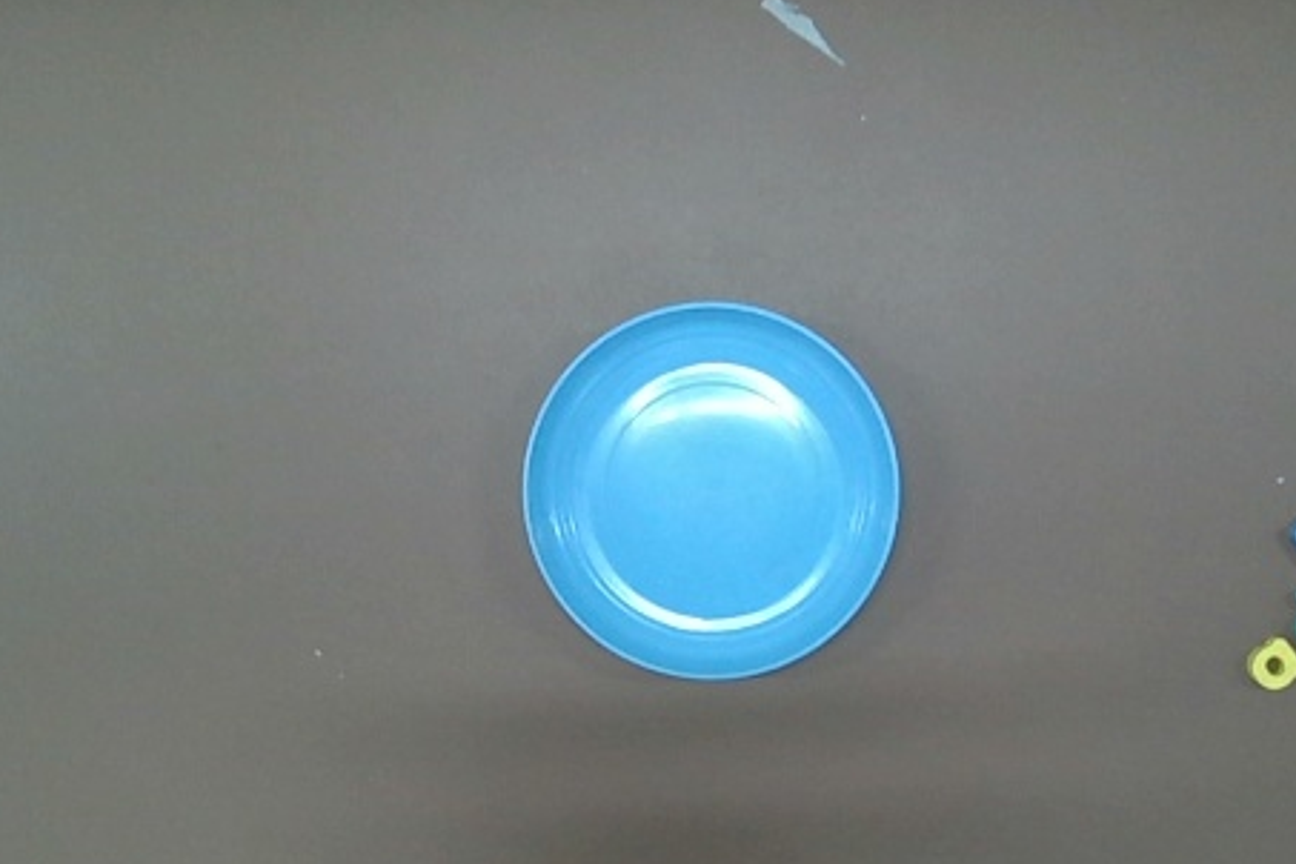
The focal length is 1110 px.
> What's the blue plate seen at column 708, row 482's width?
~195 millimetres.
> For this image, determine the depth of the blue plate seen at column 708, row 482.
~596 millimetres.
